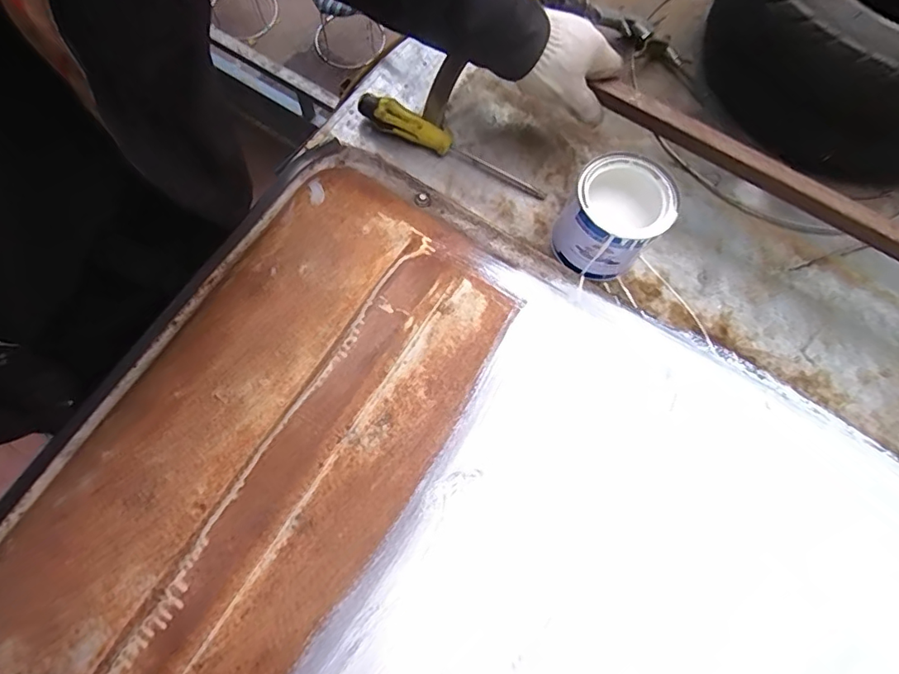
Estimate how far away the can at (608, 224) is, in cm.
50.5
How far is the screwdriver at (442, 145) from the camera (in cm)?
56.3
